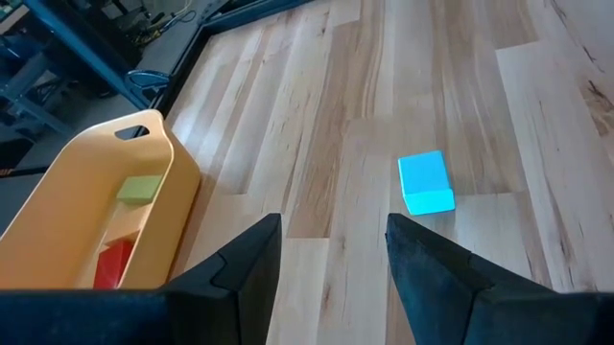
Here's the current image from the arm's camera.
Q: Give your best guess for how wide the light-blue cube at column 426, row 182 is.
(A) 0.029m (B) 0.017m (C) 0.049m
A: (A)
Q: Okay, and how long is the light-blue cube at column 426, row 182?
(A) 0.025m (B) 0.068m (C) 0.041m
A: (C)
